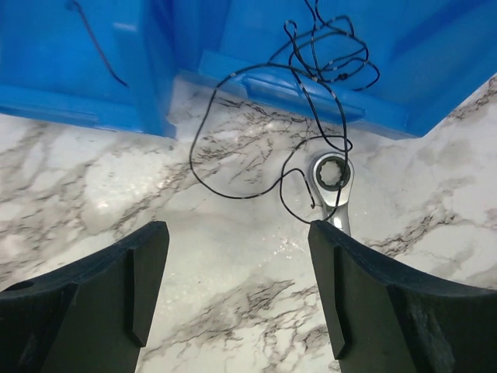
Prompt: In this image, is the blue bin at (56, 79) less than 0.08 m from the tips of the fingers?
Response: no

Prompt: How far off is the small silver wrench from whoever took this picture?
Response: ~0.230 m

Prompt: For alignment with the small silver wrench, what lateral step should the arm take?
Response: 0.066 m right

